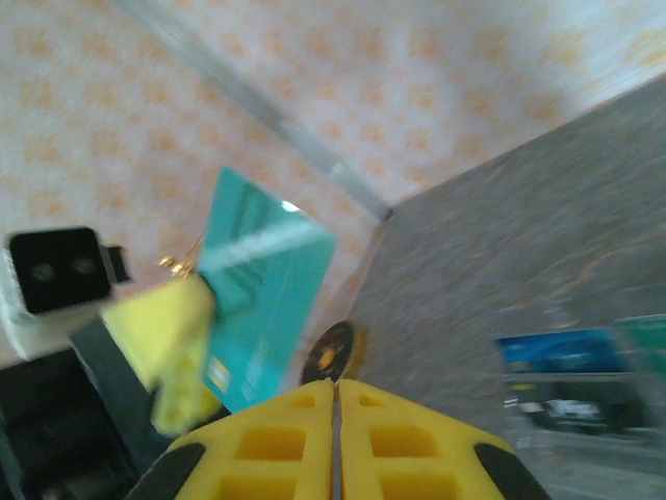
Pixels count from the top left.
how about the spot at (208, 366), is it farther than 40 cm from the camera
No
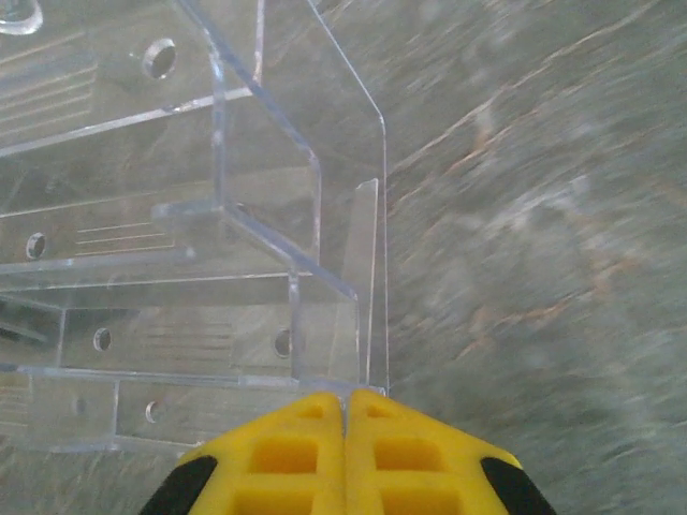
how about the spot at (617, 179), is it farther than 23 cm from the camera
No
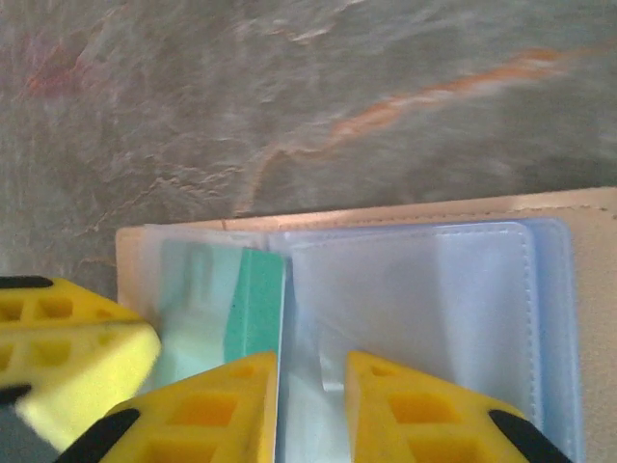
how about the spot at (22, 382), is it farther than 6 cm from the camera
Yes
